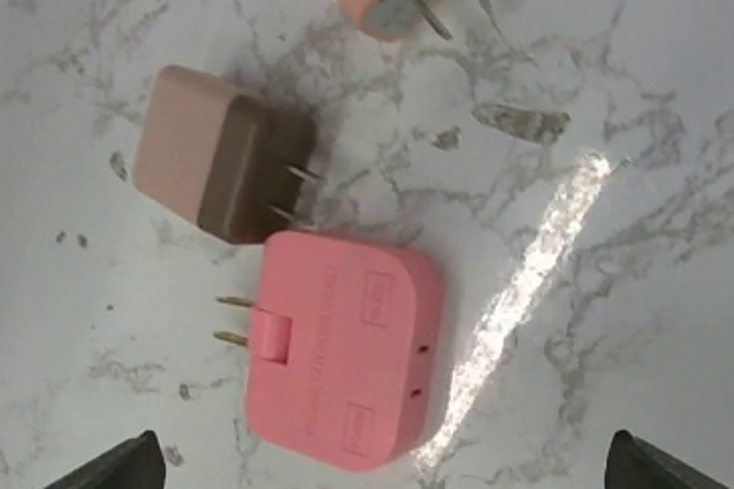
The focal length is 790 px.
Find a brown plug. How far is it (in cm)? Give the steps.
Pixel: (223, 154)
Edge pixels: (145, 126), (297, 192)
Span in the image = sqrt((297 - 145)^2 + (192 - 126)^2) = 166 px
Physical span ≈ 4.9 cm
Depth = focal length * physical span / span in the image = 790 * 4.9 / 166 = 23.3 cm
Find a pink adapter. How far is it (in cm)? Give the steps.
Pixel: (340, 340)
Edge pixels: (309, 456), (342, 238)
Span in the image = sqrt((342 - 309)^2 + (456 - 238)^2) = 220 px
Physical span ≈ 6.5 cm
Depth = focal length * physical span / span in the image = 790 * 6.5 / 220 = 23.3 cm
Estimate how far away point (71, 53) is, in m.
0.28
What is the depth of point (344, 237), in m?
0.23
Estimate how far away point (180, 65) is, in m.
0.23
